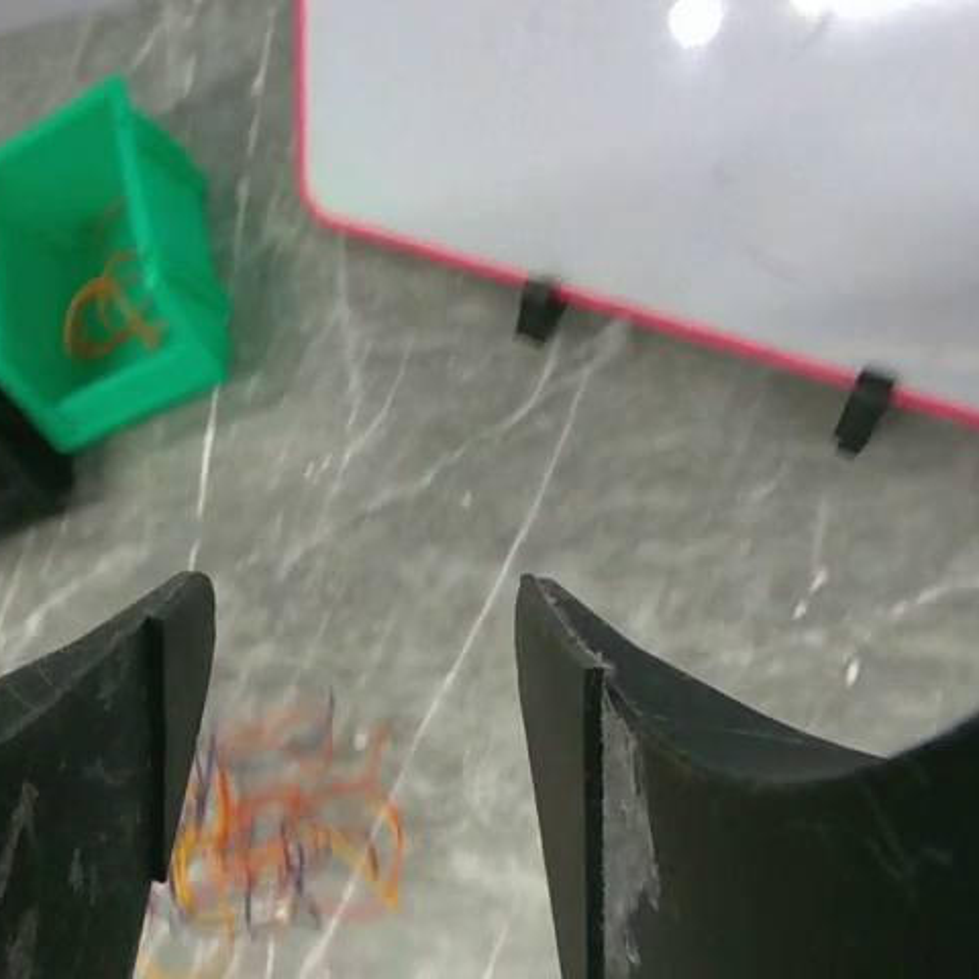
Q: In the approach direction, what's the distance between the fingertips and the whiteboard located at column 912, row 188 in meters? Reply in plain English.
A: The whiteboard located at column 912, row 188 is 0.203 meters ahead.
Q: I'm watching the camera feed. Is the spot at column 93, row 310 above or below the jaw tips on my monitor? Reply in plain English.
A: In the frame, the spot at column 93, row 310 is above the jaw tips.
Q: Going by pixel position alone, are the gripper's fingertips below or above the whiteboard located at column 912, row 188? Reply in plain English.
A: The gripper's fingertips appear below the whiteboard located at column 912, row 188 in the camera image.
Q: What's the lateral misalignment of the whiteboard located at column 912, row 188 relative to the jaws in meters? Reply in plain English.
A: Around 0.190 meters right.
